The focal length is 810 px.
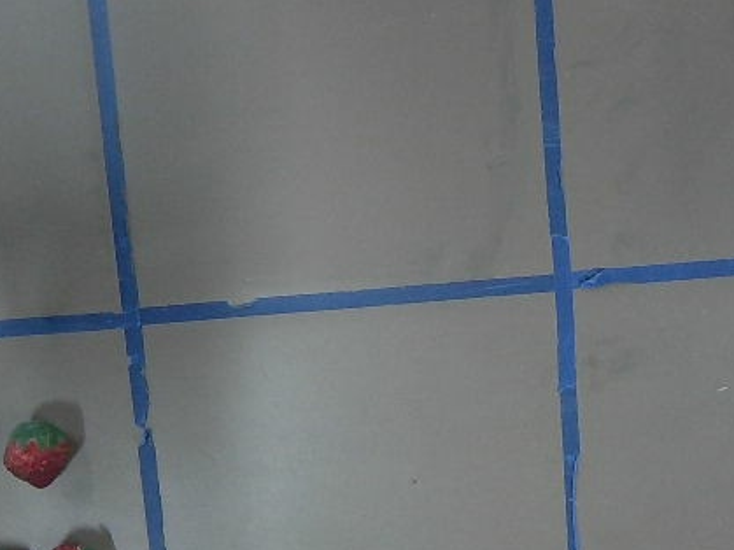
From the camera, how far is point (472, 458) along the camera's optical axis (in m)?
0.46

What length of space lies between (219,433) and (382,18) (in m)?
0.25

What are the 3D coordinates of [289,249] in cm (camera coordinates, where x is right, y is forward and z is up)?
(-4.3, 46.2, 1.4)

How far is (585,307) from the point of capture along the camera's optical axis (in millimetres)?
452

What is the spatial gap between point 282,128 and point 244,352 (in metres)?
0.13

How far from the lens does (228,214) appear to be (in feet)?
1.52

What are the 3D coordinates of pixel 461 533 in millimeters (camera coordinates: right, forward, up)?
(55, 462, -150)

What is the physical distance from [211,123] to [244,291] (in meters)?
0.09

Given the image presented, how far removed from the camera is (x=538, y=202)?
45.2 cm

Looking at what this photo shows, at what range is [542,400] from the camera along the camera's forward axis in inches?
17.96

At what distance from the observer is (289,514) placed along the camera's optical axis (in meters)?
0.47

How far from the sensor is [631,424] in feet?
1.49

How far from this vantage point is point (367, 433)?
0.46 metres

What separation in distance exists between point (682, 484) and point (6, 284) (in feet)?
1.31

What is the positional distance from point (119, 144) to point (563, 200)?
0.25 metres

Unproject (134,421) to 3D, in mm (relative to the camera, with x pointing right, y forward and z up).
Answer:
(-132, 471, -83)

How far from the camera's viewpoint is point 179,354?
1.535 ft

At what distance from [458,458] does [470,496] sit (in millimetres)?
24
